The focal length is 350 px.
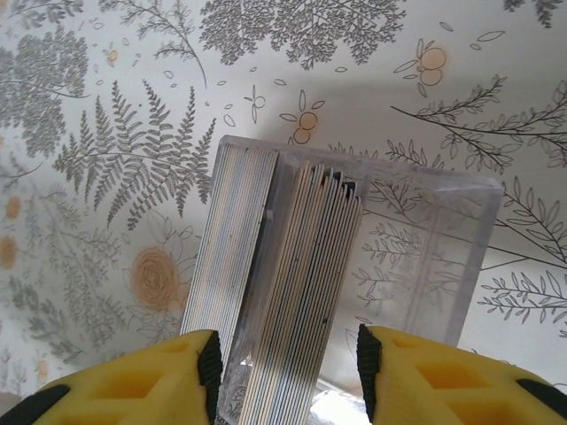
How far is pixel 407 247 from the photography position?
15.0 centimetres

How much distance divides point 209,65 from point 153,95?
46 millimetres

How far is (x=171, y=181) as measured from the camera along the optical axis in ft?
0.699

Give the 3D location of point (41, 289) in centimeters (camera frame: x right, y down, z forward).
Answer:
(-19.3, 6.1, 27.0)

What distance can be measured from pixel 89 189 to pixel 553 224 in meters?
0.272

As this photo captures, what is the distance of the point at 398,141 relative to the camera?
153mm

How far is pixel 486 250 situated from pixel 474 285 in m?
0.015

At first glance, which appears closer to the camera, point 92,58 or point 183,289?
point 183,289

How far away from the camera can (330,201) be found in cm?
11.3

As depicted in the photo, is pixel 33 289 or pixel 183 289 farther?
pixel 33 289

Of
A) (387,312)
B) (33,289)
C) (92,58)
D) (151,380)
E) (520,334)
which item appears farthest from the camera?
(33,289)

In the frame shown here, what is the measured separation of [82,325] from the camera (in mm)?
246

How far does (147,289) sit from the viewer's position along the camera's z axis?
21.8 centimetres

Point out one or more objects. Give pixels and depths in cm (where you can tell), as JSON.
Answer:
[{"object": "small clear plastic box", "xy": [434, 239]}, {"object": "credit cards", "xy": [301, 266], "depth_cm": 11.4}]

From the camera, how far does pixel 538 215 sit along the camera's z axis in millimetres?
129

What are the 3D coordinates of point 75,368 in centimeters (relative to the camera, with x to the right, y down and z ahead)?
(-15.2, 11.3, 24.8)

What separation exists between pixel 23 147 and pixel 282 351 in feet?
0.986

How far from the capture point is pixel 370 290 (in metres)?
0.156
